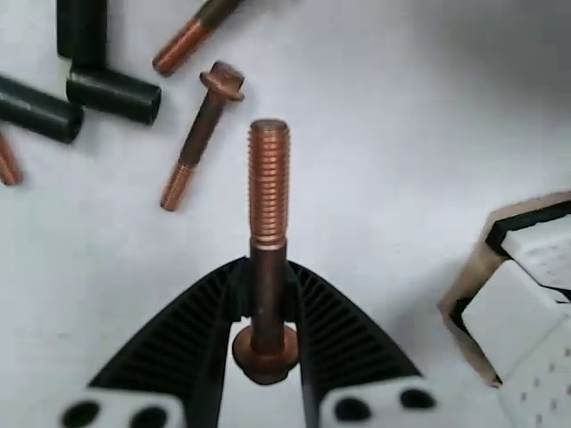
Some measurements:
Between the tabletop at column 401, row 135 and the bolt at column 268, row 206, the distance is 4.4 inches.
Between the point at column 97, row 49 and the tabletop at column 401, row 135, the one more in the foreground is the point at column 97, row 49.
Depth-wise, of the point at column 476, row 285 and the bolt at column 268, row 206, the nearer is the bolt at column 268, row 206.
Comparing how far the point at column 487, row 300 and the point at column 49, row 22 are from the camera, the farther is the point at column 487, row 300.
The image puts the point at column 331, row 49 at a depth of 7.0 inches.
